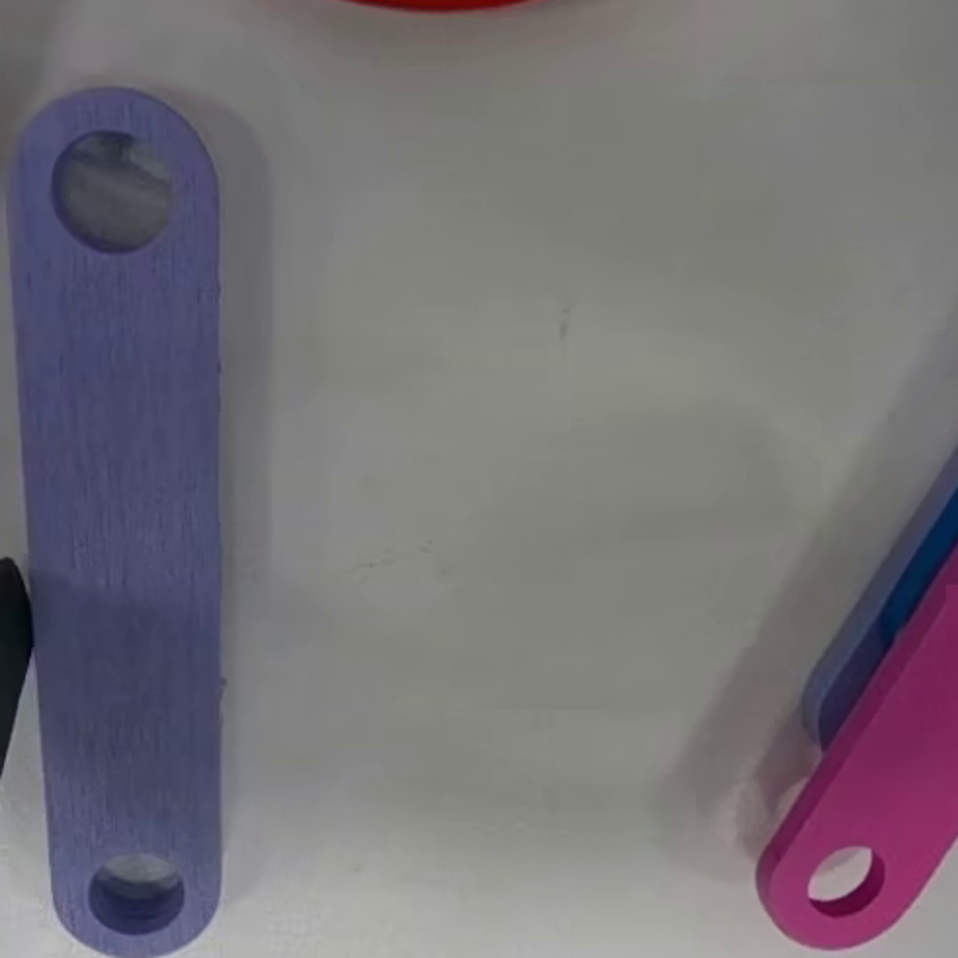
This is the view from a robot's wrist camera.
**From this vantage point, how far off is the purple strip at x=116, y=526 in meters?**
~0.119 metres

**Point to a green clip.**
I don't see the green clip anywhere in the frame.

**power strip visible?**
no

